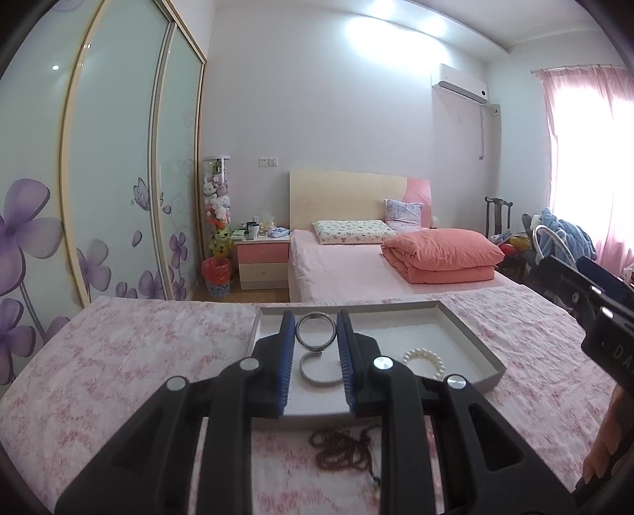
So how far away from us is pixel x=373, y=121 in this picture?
Approximately 2.11 meters.

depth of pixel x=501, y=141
Roughly 2.16 meters.

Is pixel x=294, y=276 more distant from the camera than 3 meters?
no

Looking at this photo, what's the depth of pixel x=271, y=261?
It's 2.01 meters away.

